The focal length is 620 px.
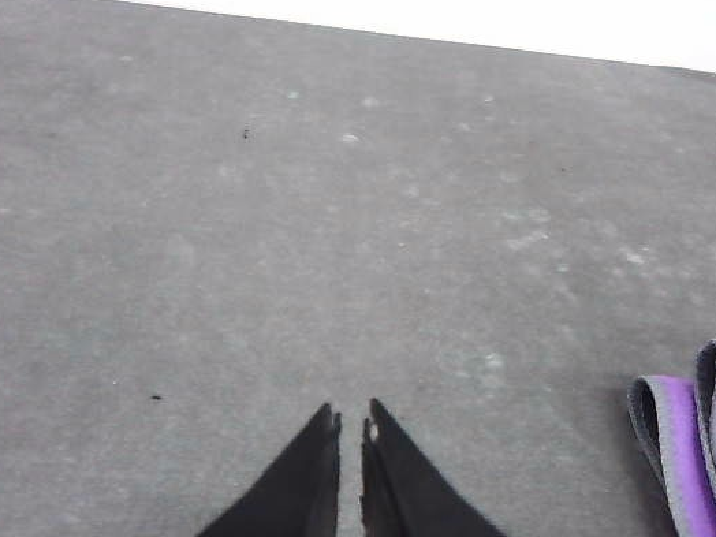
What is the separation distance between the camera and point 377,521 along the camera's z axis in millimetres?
94

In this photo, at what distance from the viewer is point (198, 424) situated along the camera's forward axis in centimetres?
24.6

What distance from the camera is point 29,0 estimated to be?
0.637 m

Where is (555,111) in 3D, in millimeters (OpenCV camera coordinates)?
(180, -144, 574)

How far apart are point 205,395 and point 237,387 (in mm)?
13

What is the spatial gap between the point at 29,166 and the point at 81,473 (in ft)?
0.773

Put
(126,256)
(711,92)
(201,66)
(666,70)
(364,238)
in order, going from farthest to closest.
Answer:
(666,70) → (711,92) → (201,66) → (364,238) → (126,256)

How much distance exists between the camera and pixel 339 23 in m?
0.694

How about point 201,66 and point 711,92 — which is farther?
point 711,92

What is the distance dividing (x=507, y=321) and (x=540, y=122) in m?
0.287

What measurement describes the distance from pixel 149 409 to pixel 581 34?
0.650 meters

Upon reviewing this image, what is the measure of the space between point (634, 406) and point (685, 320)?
9.4cm

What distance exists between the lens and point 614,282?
0.365 meters

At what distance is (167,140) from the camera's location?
0.435 metres

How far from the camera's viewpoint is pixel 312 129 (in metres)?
0.481

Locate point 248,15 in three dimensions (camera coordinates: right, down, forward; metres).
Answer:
(-0.121, -0.279, 0.688)

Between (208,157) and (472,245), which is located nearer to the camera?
(472,245)

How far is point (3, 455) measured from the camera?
224 millimetres

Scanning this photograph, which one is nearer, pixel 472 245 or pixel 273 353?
pixel 273 353

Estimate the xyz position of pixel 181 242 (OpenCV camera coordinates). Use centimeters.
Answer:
(-9.8, -1.4, 34.2)

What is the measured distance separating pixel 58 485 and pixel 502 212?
0.303m

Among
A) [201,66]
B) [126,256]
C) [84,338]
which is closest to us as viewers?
[84,338]

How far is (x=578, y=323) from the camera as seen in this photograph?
13.01 inches
